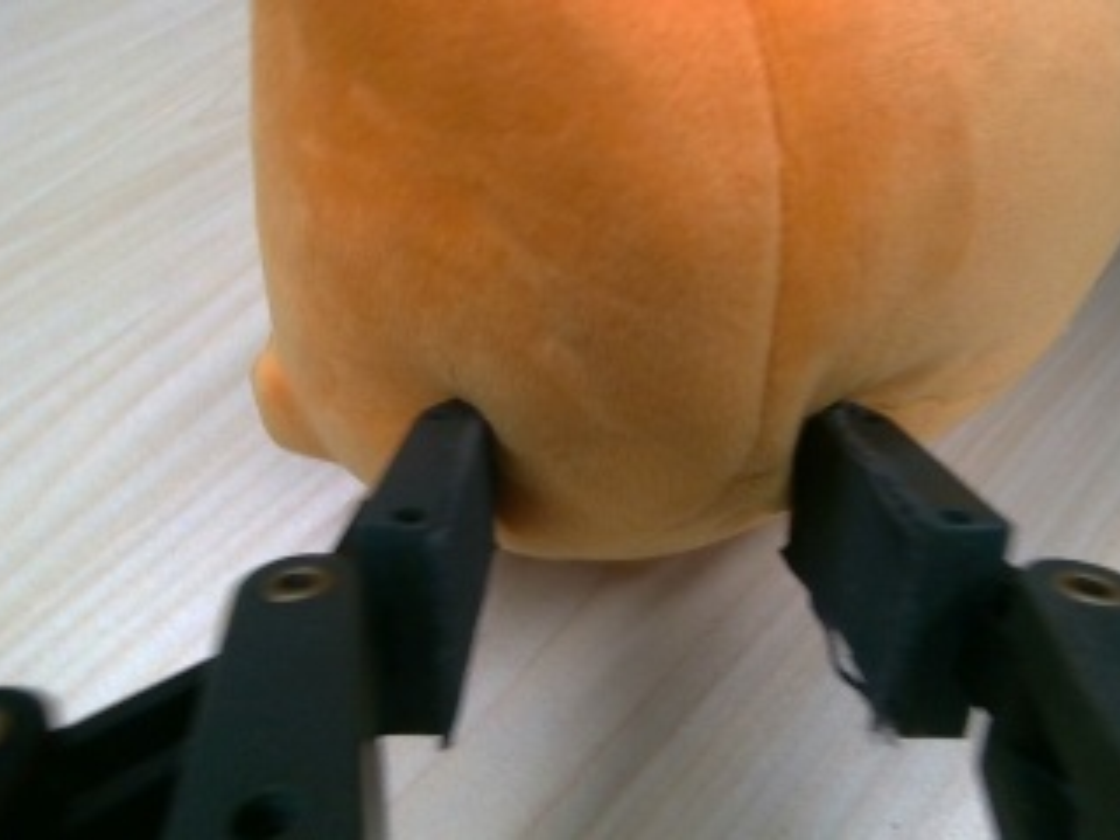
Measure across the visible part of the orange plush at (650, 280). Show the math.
Actual span ≈ 10.5 cm
Edges: (267, 280), (1090, 280)
Apparent span = 1090 − 267 = 823 px
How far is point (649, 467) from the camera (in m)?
0.09
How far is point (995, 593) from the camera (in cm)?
7.3
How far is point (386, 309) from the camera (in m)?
0.09
